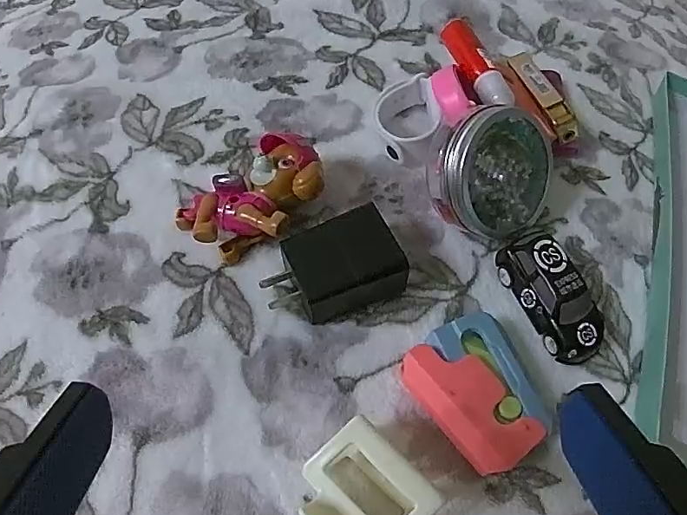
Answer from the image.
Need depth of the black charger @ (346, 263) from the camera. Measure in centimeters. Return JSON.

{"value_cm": 23.8}

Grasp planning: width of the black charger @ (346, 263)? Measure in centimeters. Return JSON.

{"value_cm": 4.3}

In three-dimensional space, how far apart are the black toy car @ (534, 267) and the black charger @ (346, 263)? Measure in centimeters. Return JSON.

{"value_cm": 9.0}

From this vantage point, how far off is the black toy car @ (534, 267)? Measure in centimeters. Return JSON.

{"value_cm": 24.2}

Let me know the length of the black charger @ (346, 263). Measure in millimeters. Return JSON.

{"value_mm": 65}

